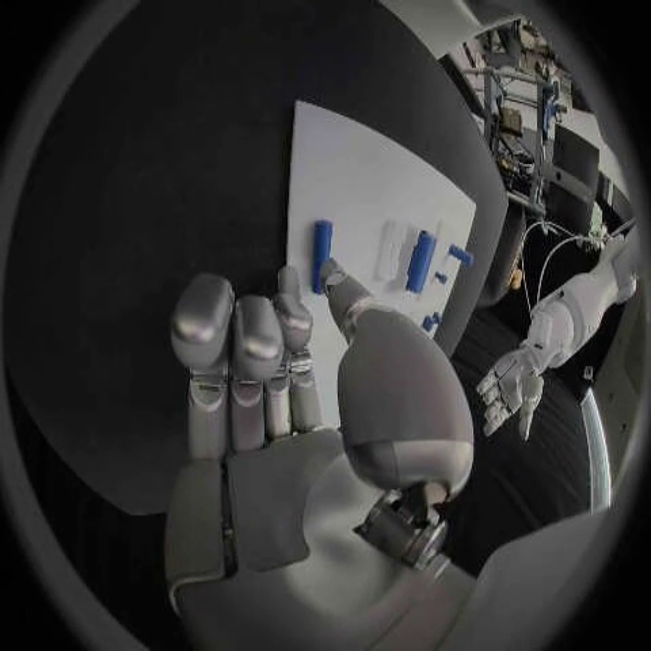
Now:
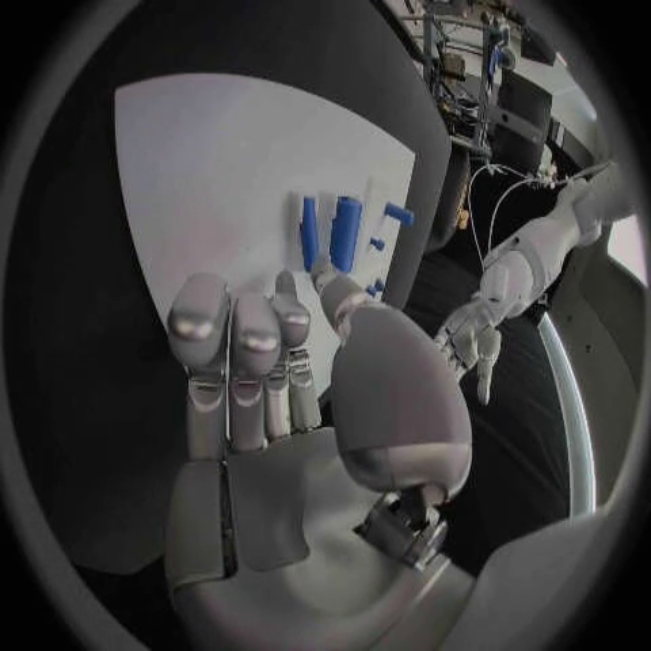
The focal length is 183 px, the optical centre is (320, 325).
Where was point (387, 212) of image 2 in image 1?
[450, 252]
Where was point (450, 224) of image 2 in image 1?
[504, 280]
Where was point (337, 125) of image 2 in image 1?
[422, 175]
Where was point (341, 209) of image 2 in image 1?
[421, 240]
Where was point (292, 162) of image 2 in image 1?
[393, 196]
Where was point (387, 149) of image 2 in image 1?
[454, 199]
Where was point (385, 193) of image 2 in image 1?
[451, 236]
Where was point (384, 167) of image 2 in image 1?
[451, 213]
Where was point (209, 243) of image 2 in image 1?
[335, 234]
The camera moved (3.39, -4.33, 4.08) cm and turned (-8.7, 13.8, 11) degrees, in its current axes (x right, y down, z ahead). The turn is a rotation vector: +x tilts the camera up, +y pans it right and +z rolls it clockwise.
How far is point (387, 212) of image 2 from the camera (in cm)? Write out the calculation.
In image 1: (450, 252)
Lens distortion: too large to triangulate
Depth ≈ 24.0 cm
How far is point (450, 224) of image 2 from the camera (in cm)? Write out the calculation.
In image 1: (504, 280)
Lens distortion: too large to triangulate
Depth ≈ 111.1 cm
